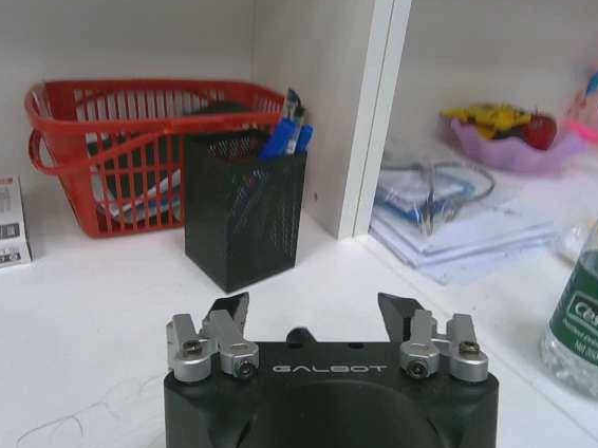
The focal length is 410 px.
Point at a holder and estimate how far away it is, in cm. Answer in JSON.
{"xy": [244, 207], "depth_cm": 30.4}
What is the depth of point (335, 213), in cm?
41.8
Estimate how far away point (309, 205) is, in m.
0.462
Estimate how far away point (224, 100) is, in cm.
52.2
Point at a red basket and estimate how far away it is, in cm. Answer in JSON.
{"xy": [132, 149], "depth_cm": 33.1}
